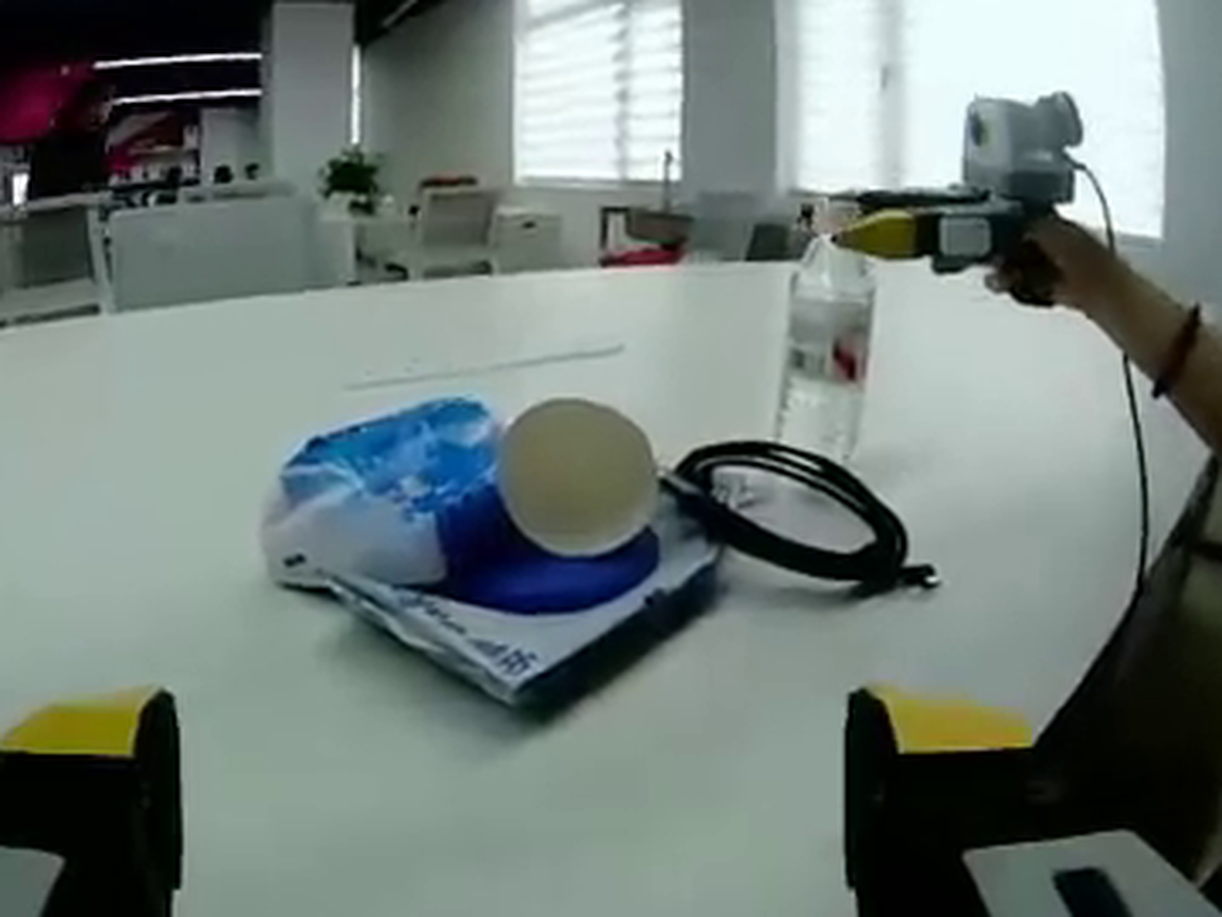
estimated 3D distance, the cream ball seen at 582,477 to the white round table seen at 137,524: 261 mm
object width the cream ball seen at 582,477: 70 mm
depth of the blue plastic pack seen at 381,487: 297 mm
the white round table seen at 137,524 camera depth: 370 mm
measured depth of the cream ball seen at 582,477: 319 mm
